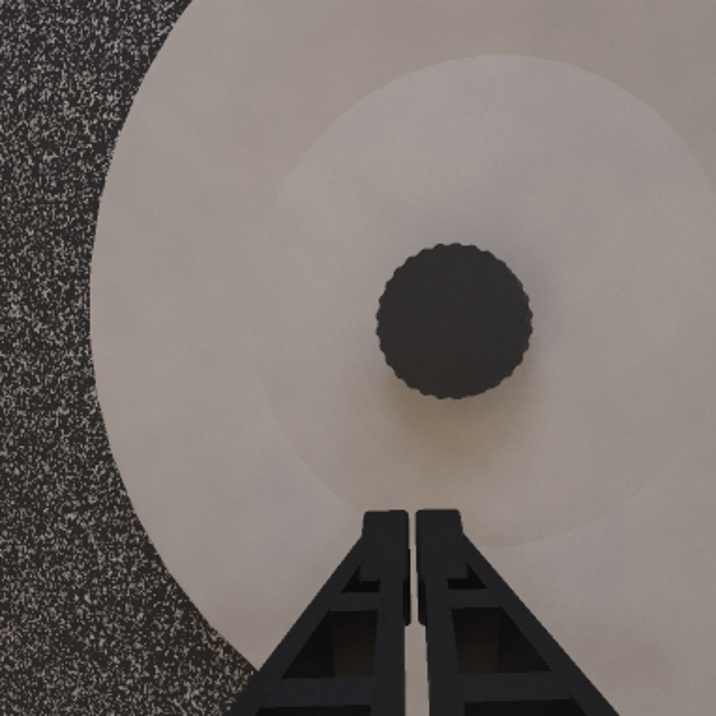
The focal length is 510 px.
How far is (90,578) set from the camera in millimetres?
227

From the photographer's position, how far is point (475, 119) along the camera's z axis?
154 millimetres

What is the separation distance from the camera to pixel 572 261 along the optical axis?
0.466 ft

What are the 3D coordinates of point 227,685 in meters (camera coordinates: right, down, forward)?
(-0.049, 0.125, 0.198)

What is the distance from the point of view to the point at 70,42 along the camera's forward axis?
23.1 cm

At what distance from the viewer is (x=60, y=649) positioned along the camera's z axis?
0.770ft

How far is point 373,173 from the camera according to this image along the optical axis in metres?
0.168

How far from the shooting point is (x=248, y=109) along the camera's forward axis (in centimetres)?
18.0

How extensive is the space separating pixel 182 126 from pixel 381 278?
8.8cm

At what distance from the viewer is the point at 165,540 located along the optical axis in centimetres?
18.1

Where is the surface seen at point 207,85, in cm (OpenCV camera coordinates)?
(-5.0, -9.2, 18.0)

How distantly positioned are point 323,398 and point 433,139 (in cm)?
9.1
